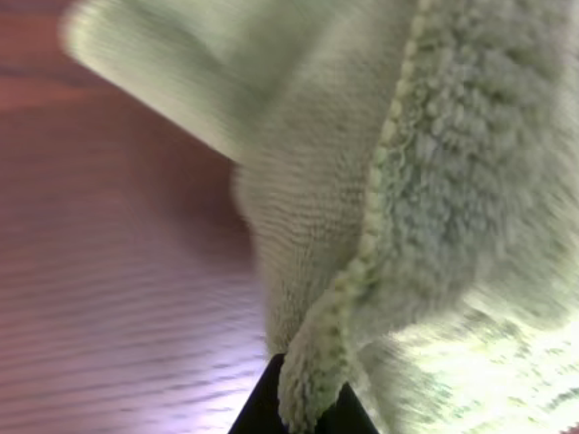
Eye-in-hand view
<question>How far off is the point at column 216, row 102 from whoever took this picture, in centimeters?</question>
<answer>Maybe 10.8 centimeters.</answer>
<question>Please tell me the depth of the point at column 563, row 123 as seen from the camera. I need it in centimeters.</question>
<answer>Estimated at 10.3 centimeters.</answer>
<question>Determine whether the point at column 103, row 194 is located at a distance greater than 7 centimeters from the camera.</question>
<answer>Yep</answer>
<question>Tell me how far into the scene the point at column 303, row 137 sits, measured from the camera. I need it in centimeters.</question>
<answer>It's roughly 10.5 centimeters from the lens.</answer>
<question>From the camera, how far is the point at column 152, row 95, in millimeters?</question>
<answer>Roughly 110 millimeters from the viewpoint.</answer>
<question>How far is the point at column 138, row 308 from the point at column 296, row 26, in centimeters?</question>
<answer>My estimate is 9.2 centimeters.</answer>
